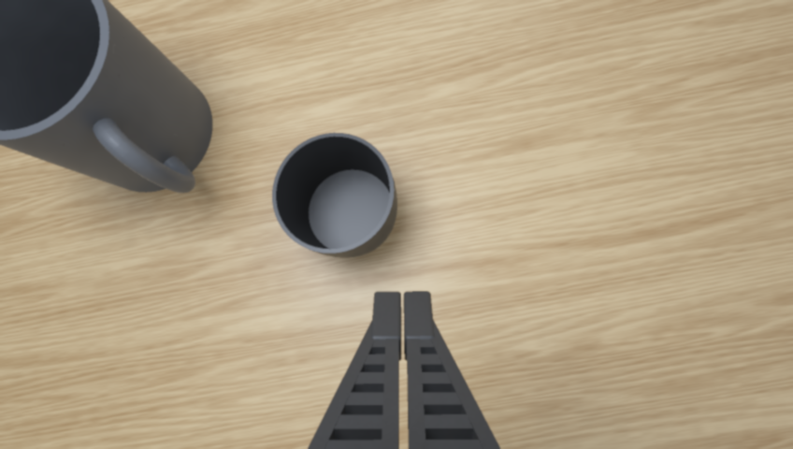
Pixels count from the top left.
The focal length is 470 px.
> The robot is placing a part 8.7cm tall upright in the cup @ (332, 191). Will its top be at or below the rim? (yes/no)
No.
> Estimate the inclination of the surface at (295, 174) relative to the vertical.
3 deg.
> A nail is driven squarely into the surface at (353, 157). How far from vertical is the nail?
85 deg.
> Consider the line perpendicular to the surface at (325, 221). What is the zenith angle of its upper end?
0 deg.
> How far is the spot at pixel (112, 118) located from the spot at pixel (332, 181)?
11.2cm.
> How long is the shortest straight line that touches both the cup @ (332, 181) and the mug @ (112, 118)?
4.7cm.
